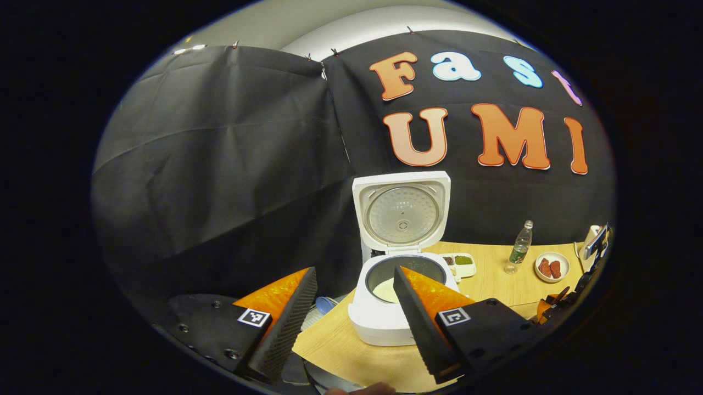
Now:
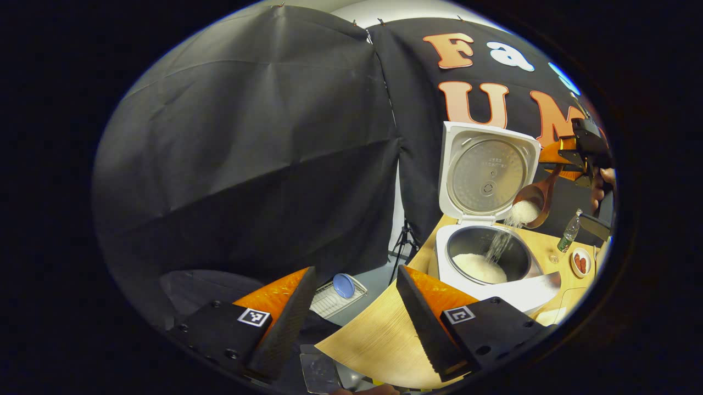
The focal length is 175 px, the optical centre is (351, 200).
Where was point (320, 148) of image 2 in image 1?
[278, 200]
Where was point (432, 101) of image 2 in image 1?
[379, 136]
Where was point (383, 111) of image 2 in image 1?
[335, 152]
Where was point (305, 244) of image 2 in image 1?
[278, 275]
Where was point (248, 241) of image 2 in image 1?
[233, 274]
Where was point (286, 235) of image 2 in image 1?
[261, 268]
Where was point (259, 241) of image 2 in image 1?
[241, 274]
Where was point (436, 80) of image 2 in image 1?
[381, 114]
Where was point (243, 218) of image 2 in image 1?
[226, 257]
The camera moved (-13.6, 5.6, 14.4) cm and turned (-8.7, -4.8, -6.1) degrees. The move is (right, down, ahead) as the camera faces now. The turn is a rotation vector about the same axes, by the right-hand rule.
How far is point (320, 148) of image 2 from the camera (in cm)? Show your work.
Match in image 1: (278, 200)
Lens distortion: too large to triangulate
Depth by eye ≈ 54.2 cm
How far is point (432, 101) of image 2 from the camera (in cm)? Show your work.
Match in image 1: (379, 136)
Lens distortion: too large to triangulate
Depth by eye ≈ 69.9 cm
